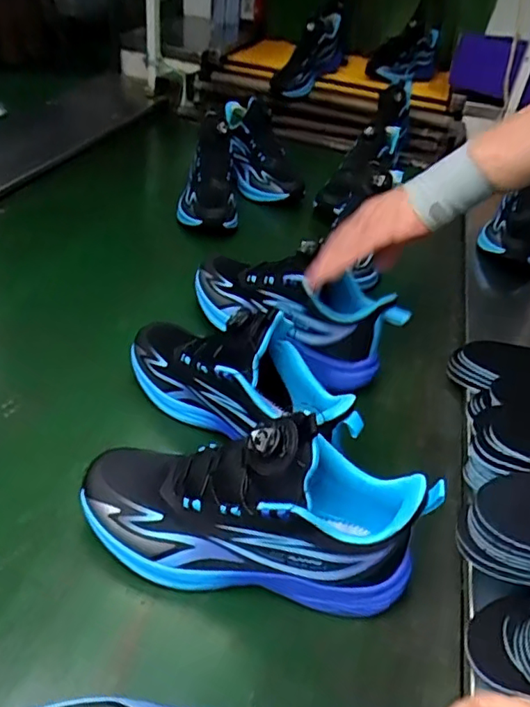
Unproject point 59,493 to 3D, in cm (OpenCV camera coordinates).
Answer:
(-18.7, 12.8, 50.3)

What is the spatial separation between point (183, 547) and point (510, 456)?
0.284m

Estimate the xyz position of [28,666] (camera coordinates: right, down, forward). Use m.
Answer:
(-0.171, 0.227, 0.401)

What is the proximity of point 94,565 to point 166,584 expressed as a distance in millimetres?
61

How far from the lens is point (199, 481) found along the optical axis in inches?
17.13

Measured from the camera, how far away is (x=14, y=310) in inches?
32.91

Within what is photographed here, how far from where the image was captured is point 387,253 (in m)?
0.561

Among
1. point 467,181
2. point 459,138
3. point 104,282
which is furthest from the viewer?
point 459,138

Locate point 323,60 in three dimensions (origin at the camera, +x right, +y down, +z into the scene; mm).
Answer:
(139, -704, 1326)

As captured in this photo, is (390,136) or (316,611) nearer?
(316,611)

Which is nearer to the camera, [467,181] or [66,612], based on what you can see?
[66,612]

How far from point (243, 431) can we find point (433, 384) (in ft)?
0.911

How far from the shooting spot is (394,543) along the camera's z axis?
1.328 feet

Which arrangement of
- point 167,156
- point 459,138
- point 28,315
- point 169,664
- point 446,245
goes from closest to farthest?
point 169,664 → point 446,245 → point 28,315 → point 459,138 → point 167,156

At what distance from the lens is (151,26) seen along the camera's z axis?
1315 millimetres

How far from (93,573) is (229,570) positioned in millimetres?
113

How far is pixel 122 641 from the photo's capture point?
1.397 ft

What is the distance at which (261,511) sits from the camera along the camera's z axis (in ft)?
1.315

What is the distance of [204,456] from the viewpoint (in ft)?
1.497

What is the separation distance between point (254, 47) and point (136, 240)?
100.8 centimetres

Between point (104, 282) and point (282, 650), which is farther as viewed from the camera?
point (104, 282)

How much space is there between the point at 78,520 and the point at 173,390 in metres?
0.159

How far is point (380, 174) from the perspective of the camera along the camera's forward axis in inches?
31.28
